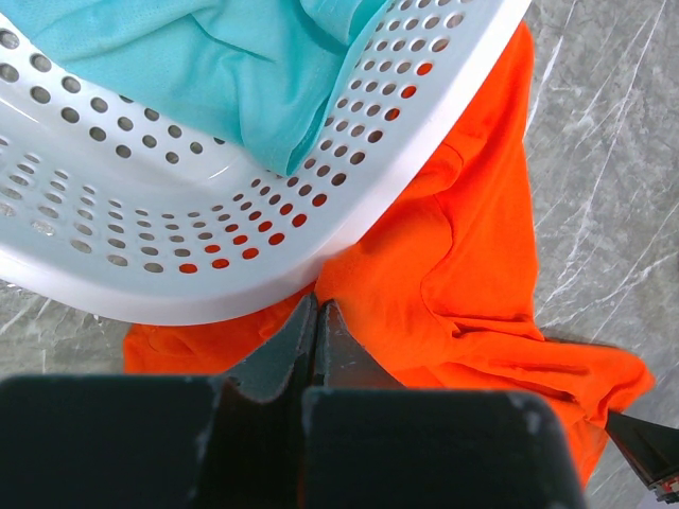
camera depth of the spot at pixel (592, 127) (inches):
13.0
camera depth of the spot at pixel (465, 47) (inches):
6.3
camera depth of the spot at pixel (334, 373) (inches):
3.2
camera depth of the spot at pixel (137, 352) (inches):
8.6
